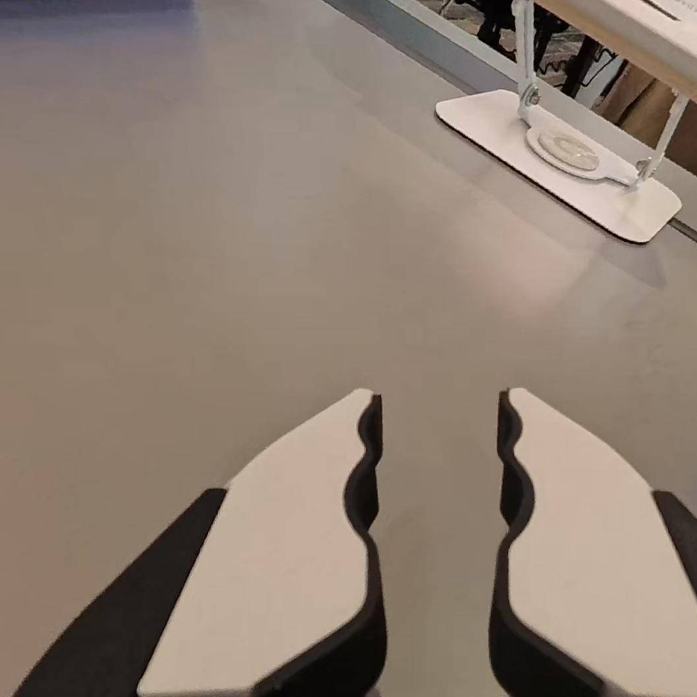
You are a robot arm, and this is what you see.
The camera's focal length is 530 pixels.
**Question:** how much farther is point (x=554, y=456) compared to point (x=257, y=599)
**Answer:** roughly 0.9 inches

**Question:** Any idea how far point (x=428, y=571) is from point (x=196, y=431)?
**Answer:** roughly 4.1 inches

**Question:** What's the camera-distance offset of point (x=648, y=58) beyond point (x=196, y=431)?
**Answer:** roughly 5.7 inches

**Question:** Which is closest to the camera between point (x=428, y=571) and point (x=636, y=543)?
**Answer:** point (x=636, y=543)

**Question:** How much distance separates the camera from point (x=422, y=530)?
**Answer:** roughly 7.8 inches

